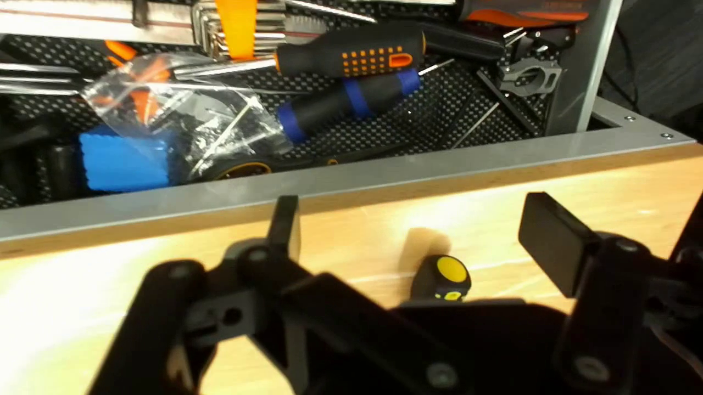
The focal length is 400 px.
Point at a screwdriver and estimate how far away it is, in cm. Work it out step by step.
Position in the image: (379, 48)
Edge pixels: (174, 74), (425, 43)
Apparent size = sqrt((425 - 174)^2 + (74 - 43)^2) = 253 px
Real size: about 18.0 cm
Depth = focal length * real size / apparent size = 400 * 18.0 / 253 = 28.5 cm
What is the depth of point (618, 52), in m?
1.246
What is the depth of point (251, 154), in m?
0.336
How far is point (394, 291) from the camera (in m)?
0.303
